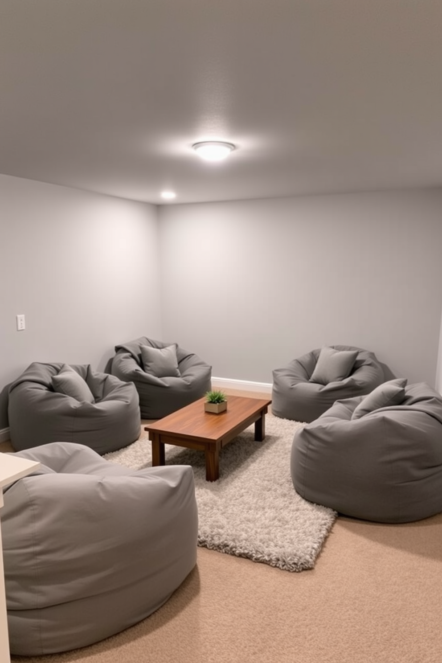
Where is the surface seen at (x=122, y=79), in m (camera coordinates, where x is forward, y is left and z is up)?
(2.10, 0.42, 1.08)

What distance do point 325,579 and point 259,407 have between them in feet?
6.12

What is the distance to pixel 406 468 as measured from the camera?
2893 millimetres

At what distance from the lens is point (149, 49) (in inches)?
71.7

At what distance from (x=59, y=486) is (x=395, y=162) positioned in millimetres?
3284

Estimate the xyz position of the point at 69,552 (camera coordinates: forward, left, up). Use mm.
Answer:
(1966, 606, -887)

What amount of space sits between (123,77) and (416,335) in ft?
13.8

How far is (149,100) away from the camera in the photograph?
2355 mm

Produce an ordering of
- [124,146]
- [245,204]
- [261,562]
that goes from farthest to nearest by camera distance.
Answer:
1. [245,204]
2. [124,146]
3. [261,562]

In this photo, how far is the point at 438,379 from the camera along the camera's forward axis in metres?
4.96

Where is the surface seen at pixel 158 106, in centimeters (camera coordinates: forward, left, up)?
(243, 31, 112)

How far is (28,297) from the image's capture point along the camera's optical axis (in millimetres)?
4562

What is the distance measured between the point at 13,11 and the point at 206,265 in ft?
15.5

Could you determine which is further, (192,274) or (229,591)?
(192,274)

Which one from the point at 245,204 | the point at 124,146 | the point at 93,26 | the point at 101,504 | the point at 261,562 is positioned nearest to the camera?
the point at 93,26

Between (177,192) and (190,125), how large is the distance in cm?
257

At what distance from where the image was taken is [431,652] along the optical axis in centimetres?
198

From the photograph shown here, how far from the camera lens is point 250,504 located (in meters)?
3.13

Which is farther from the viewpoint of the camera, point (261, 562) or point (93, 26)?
point (261, 562)

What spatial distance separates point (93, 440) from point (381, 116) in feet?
10.2

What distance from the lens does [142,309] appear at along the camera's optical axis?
6.28 m

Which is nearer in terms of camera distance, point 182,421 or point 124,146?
point 124,146

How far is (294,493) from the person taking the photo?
3270 mm
